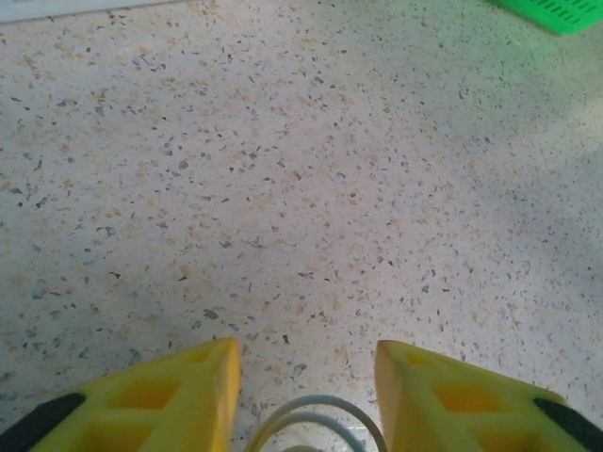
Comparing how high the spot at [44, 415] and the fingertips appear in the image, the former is lower.
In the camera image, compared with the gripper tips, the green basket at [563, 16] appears higher.
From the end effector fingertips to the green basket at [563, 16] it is 320 millimetres.
